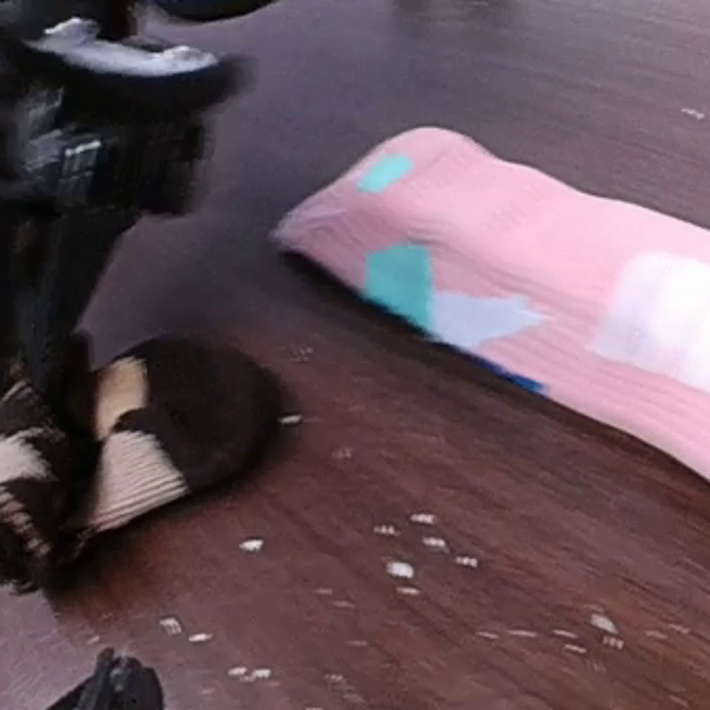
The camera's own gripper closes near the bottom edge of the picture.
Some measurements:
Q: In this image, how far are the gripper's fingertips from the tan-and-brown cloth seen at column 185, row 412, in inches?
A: 5.3 inches
